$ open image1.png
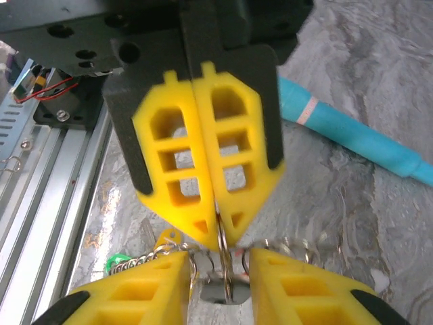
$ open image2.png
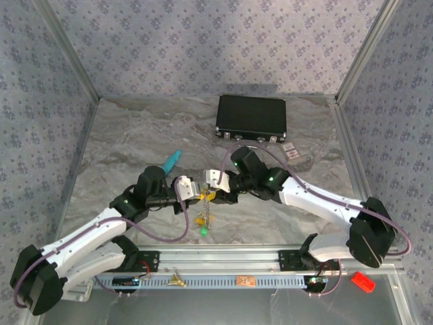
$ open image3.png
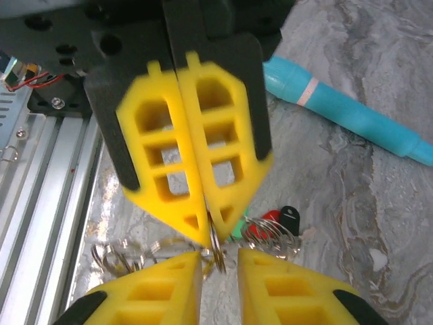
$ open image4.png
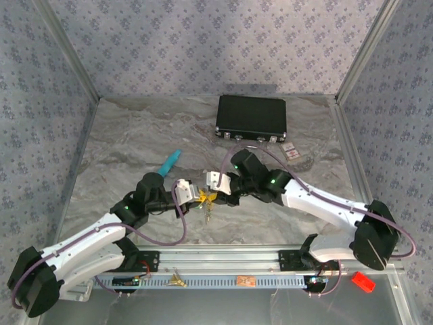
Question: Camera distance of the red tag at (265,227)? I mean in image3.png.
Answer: Around 25.0 cm

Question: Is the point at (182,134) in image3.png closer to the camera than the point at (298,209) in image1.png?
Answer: Yep

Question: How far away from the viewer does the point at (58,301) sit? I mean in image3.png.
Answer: Around 22.5 cm

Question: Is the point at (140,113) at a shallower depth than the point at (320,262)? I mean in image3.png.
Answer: Yep

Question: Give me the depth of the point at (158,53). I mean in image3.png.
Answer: Around 7.7 cm

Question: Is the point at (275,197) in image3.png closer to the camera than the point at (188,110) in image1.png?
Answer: Nope

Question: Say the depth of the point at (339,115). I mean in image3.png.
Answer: Around 31.3 cm

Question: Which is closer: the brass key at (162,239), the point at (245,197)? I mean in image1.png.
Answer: The point at (245,197)

